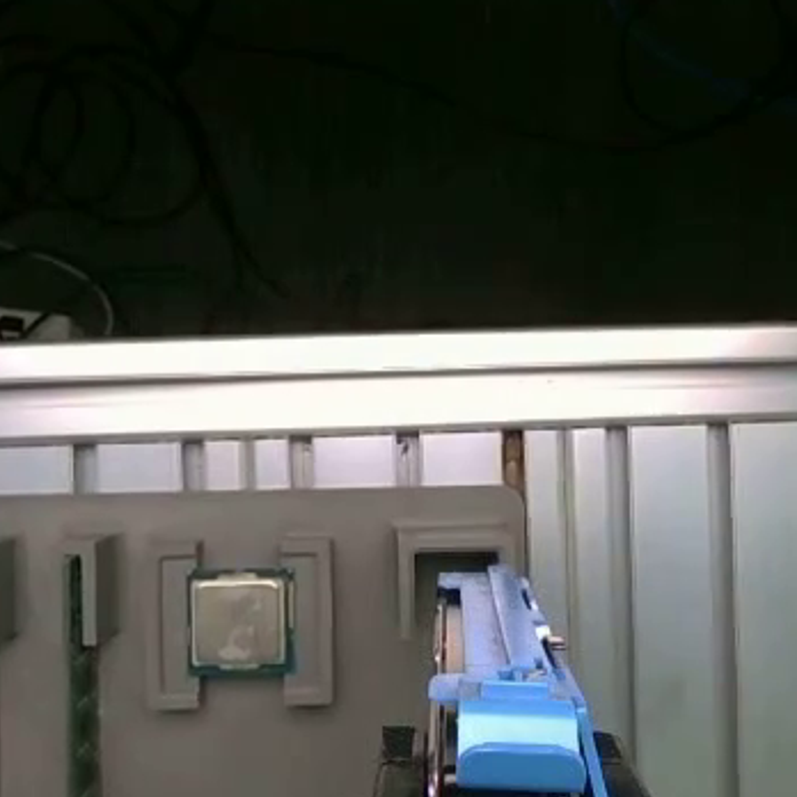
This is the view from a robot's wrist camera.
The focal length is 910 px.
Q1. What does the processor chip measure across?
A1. approx. 34 millimetres

